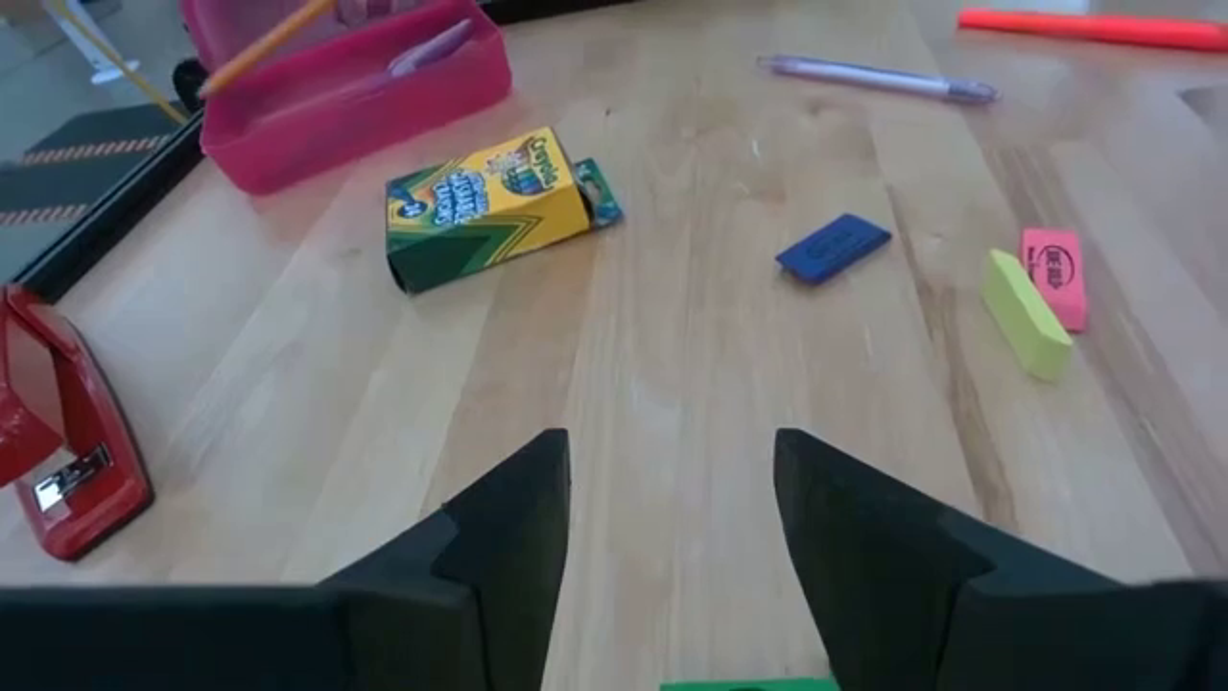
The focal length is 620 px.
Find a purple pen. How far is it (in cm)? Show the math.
Position in the image: (873, 77)
Edge pixels: (760, 60), (995, 96)
Span in pixels = √((995 - 760)² + (96 - 60)²) = 238 px
Physical span ≈ 14.1 cm
Depth = focal length · physical span / span in pixels = 620 · 14.1 / 238 = 36.7 cm
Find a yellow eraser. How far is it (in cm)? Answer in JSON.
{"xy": [1029, 313], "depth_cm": 20.5}
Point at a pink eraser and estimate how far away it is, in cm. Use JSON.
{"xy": [1054, 275], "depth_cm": 22.6}
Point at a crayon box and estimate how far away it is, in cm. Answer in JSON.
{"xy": [488, 202], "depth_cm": 30.1}
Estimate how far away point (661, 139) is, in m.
0.358
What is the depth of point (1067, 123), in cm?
29.3
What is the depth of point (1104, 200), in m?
0.254
